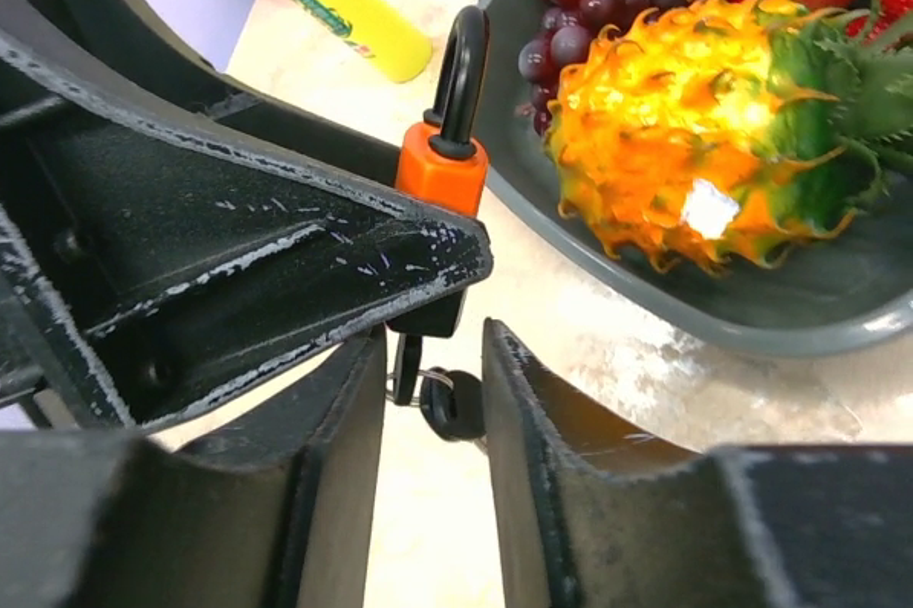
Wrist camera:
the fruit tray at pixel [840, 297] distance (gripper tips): 18.0 centimetres
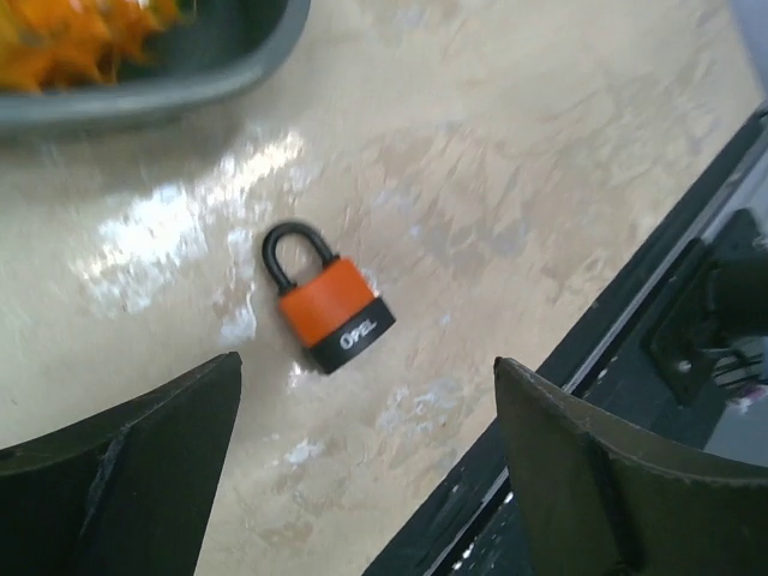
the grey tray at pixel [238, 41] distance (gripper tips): 17.0 centimetres
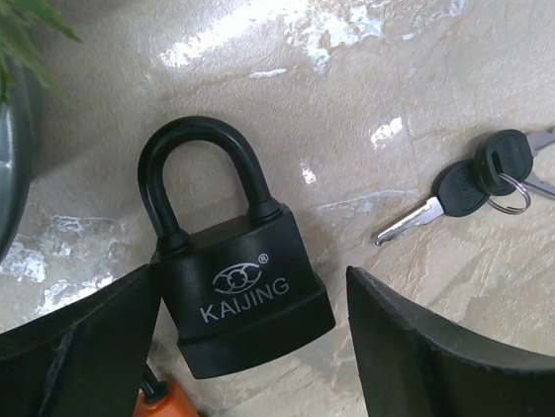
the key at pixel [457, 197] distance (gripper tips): 8.9 centimetres
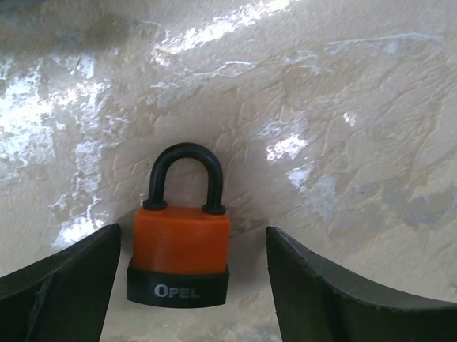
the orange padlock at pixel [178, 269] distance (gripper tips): 2.1 centimetres
